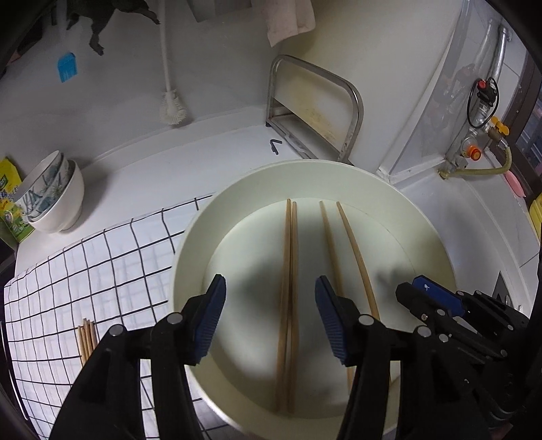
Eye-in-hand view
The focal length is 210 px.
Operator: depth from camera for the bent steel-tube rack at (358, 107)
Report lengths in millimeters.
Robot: 198 mm.
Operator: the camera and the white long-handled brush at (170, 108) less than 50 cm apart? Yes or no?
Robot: Yes.
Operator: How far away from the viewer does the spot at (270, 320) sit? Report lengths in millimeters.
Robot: 187 mm.
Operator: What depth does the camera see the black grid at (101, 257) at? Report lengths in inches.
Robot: 8.3 in.
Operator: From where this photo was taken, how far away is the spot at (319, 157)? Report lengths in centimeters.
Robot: 32.9 cm.
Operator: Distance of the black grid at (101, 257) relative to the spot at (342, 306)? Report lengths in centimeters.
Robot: 29.1 cm.
